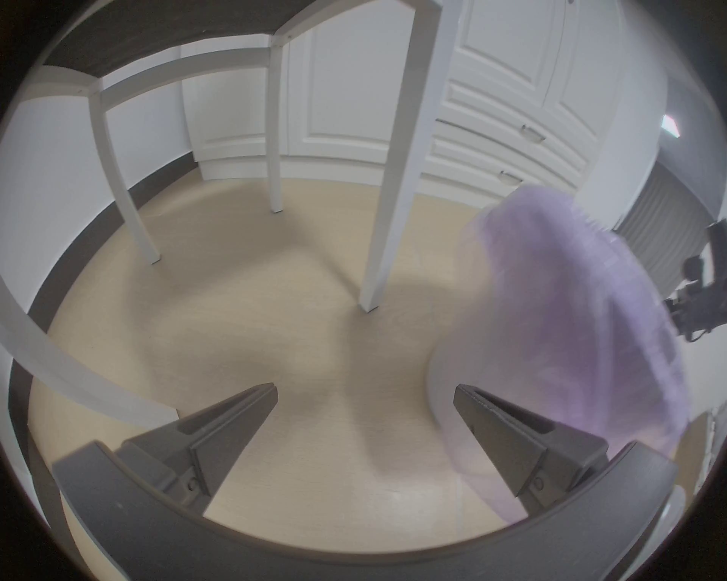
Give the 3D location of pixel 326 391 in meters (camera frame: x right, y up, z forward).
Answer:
(-0.046, -0.125, 0.227)

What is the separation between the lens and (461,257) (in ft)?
1.434

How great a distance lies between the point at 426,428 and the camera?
21.0 centimetres

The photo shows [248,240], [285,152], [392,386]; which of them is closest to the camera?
[392,386]

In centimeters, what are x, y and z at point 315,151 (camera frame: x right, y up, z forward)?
(-15.8, 46.1, 54.9)

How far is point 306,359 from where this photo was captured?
249 mm

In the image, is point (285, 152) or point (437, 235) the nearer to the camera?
point (437, 235)

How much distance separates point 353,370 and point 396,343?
0.246 ft

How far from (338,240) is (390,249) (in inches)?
9.00

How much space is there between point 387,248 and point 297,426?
0.758 ft

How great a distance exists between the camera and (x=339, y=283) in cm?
34.0

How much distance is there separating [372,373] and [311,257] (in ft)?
0.798

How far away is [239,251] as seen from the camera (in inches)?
14.20

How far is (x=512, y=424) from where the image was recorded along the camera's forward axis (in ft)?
0.146

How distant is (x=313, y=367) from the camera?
0.244m

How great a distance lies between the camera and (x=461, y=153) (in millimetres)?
527

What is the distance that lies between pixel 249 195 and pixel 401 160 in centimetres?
57.8

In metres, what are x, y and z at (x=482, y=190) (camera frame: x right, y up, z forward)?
(0.456, 0.389, 0.628)

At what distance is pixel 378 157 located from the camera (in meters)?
0.568

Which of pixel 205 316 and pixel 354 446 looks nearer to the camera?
pixel 354 446

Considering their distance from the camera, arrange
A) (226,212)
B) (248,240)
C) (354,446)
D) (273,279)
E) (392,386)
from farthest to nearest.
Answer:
(226,212) > (248,240) > (273,279) > (392,386) > (354,446)

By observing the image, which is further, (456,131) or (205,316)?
(456,131)

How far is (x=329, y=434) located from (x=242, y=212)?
54.7 cm
